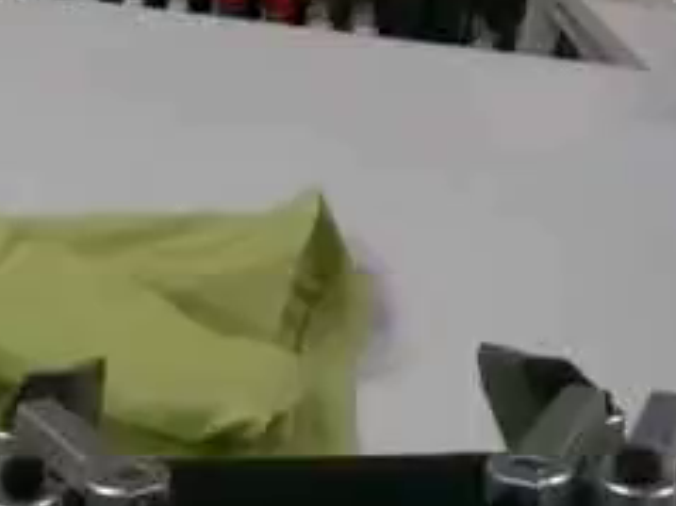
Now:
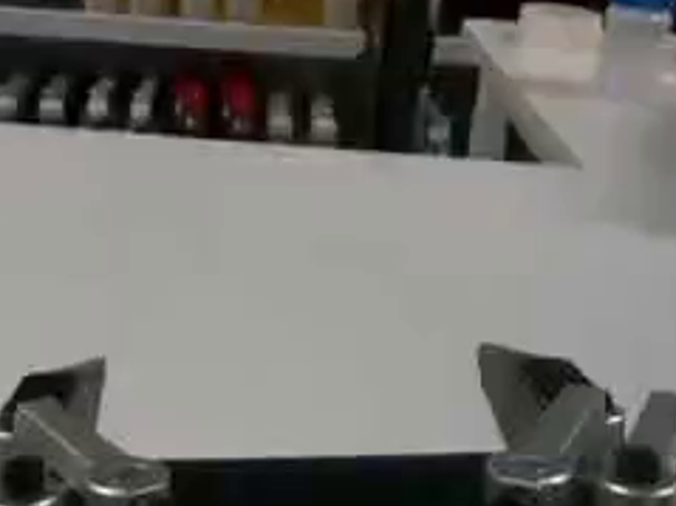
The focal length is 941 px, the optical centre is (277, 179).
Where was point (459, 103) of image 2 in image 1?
[504, 22]
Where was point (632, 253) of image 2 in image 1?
out of view
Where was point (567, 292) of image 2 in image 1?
[632, 189]
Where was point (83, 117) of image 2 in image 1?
hidden
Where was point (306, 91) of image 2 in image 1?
out of view
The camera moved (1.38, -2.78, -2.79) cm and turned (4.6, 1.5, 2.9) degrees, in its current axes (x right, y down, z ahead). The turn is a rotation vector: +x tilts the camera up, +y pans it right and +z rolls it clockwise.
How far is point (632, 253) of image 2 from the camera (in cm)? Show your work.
Match in image 1: out of view, so can't triangulate
Depth ≈ 59.0 cm
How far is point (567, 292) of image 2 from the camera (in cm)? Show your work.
Match in image 1: (632, 189)
Lens distortion: small
Without the rotation = (632, 189) rotated by (-4.6, -1.5, -2.9) degrees = (607, 247)
Shift in y = 247 − 292 = -45 px
Pixels from centre = 247 − 179 = 68 px
Depth = (focal length × move down − pixels from centre × move ahead) ÷ shift = (941 × (-2.78) − 68 × (-2.79)) ÷ (-45) = (-2615.98 − (-189.72)) ÷ (-45) = -2426.26 ÷ (-45) = 53.9 cm
